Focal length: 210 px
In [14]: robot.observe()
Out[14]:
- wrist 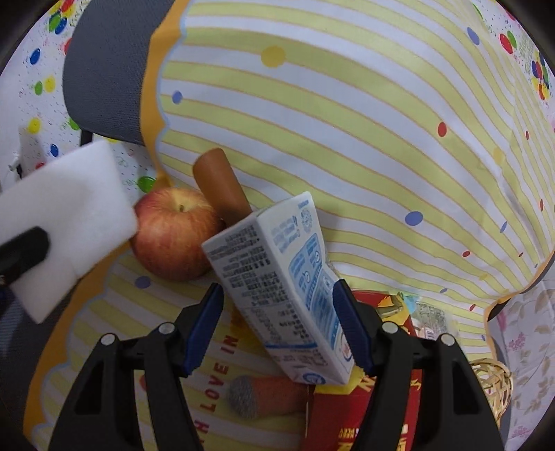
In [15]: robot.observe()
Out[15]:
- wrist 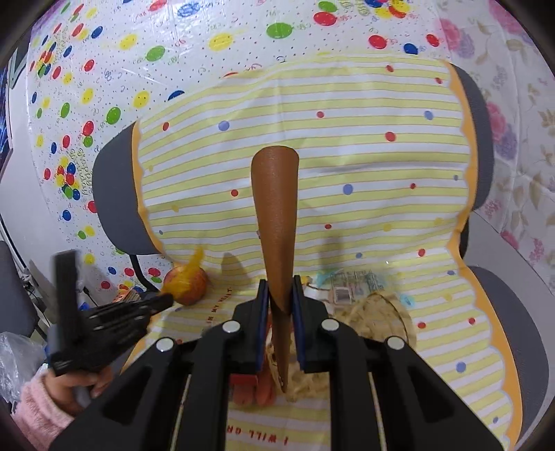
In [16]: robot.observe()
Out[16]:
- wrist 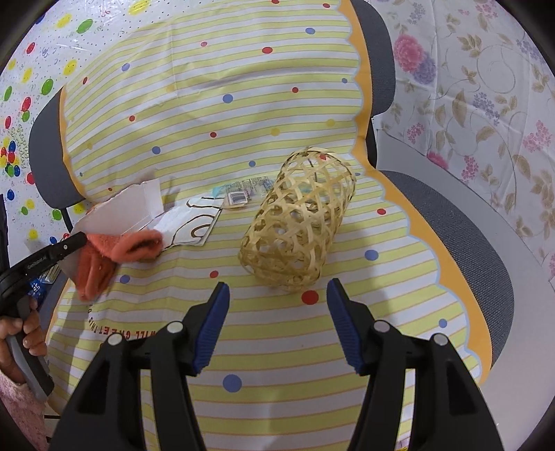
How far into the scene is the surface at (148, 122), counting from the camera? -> approx. 25.1 cm
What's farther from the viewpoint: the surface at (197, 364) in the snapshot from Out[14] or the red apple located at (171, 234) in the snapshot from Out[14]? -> the red apple located at (171, 234) in the snapshot from Out[14]
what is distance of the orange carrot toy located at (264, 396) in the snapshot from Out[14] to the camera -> approx. 10.3 cm
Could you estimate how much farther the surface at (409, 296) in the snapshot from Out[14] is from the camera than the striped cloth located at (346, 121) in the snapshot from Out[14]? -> approx. 10.7 cm
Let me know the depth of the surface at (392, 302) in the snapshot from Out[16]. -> approx. 16.1 cm
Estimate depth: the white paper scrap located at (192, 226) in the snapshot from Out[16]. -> approx. 27.4 cm
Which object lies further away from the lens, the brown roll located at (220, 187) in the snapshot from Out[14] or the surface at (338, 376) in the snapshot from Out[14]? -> the brown roll located at (220, 187) in the snapshot from Out[14]
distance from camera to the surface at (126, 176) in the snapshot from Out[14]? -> approx. 33.8 cm
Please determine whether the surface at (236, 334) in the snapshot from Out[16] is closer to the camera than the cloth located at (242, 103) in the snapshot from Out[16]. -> yep
